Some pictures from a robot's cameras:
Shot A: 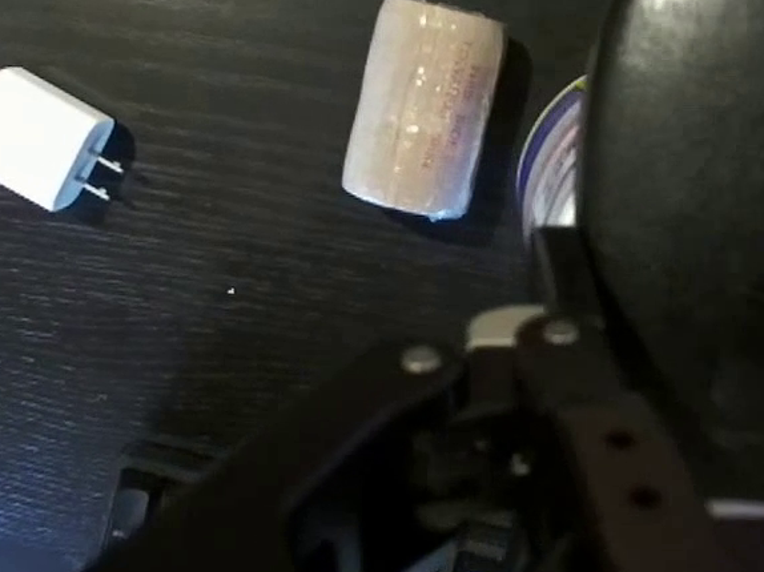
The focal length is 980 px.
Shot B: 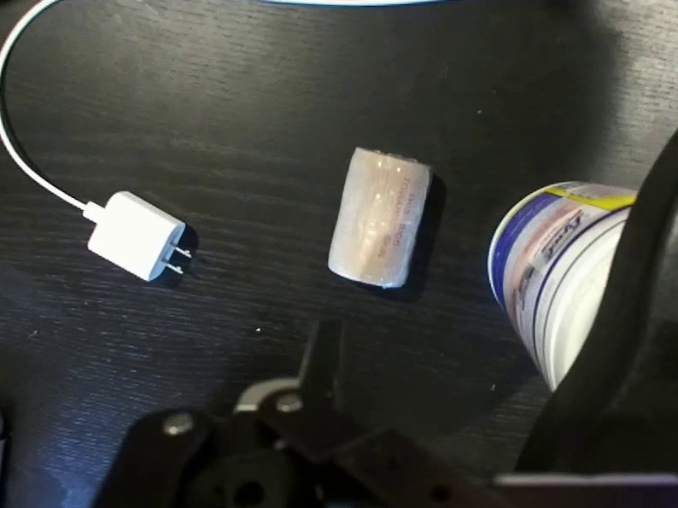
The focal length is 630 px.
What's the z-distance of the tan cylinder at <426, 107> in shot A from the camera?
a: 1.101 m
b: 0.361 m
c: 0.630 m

b

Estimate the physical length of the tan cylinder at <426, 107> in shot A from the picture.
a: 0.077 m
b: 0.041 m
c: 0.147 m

a

